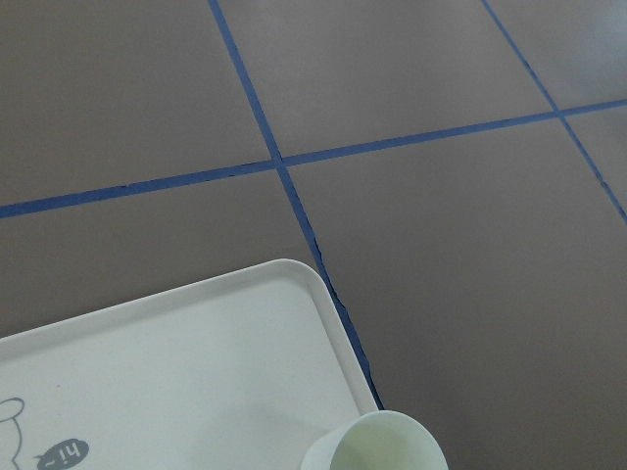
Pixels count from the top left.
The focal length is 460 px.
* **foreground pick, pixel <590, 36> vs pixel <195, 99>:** pixel <195, 99>
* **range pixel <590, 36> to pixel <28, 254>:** 802 millimetres
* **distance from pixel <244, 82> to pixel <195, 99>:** 54 millimetres
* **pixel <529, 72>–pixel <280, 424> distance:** 547 millimetres
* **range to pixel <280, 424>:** 324 millimetres
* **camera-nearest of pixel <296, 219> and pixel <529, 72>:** pixel <296, 219>
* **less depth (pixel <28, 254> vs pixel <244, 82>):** pixel <28, 254>
